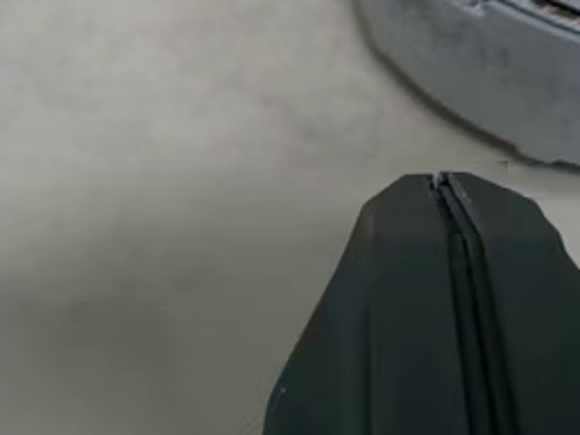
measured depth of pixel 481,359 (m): 0.07
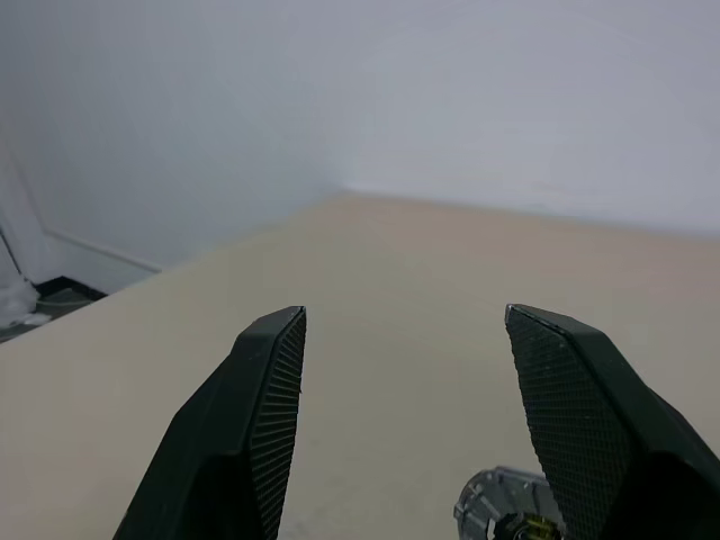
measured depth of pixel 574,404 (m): 0.07
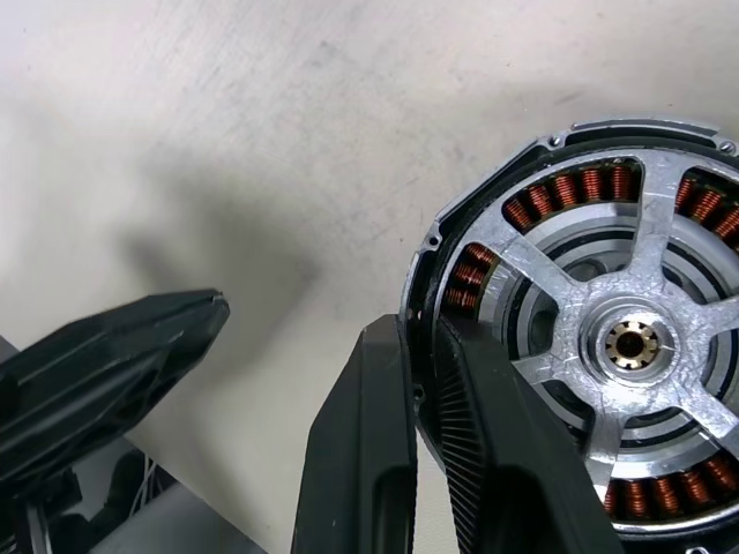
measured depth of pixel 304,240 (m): 0.16
